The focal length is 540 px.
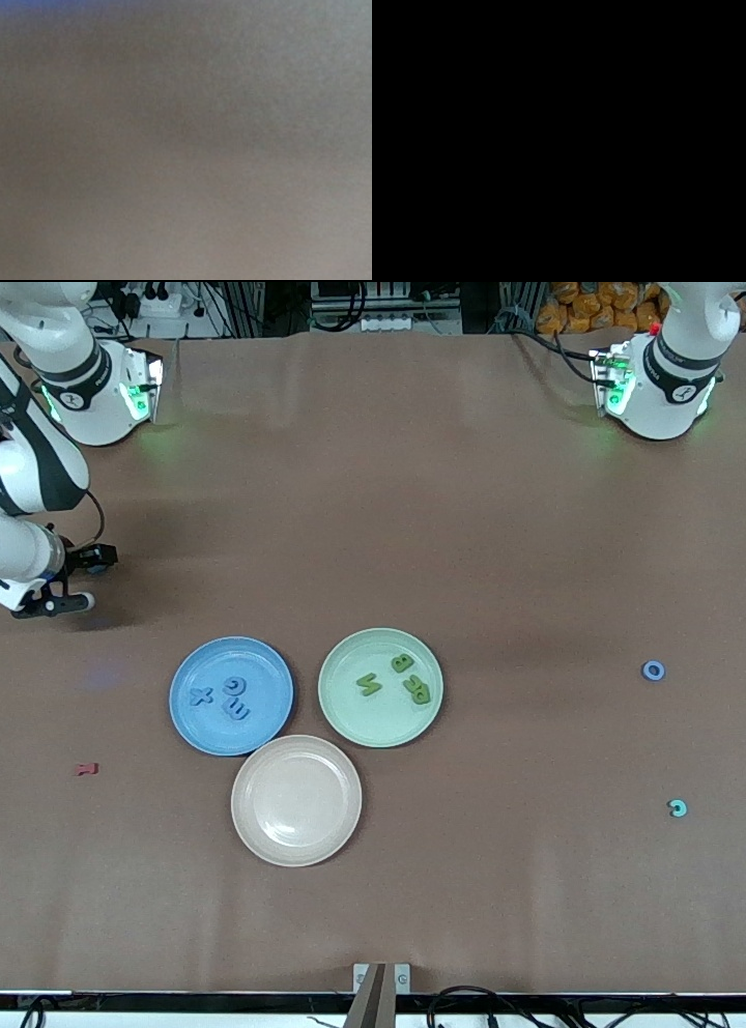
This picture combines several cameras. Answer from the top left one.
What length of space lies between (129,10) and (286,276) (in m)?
0.069

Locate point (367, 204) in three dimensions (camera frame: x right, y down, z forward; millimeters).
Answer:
(38, 14, 120)

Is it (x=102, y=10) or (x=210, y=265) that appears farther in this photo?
(x=210, y=265)

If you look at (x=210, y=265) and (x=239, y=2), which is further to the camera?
(x=210, y=265)

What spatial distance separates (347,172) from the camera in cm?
11.7

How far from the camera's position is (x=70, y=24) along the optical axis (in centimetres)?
9.9

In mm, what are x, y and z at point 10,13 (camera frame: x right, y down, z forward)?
(-32, -23, 97)

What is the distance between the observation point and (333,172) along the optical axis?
117mm

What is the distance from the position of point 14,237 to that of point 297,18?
0.238ft

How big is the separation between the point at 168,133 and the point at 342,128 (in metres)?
0.035

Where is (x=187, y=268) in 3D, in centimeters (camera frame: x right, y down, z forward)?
(0.0, 2.9, 12.2)

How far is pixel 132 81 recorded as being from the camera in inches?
4.12

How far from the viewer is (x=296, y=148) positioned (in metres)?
0.114

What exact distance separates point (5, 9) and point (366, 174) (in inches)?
3.10

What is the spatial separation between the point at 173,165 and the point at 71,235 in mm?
27

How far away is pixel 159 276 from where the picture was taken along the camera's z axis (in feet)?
0.401

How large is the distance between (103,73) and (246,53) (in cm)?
2.7

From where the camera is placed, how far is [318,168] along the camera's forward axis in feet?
0.381

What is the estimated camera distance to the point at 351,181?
118 millimetres

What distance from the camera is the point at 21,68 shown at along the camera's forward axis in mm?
101
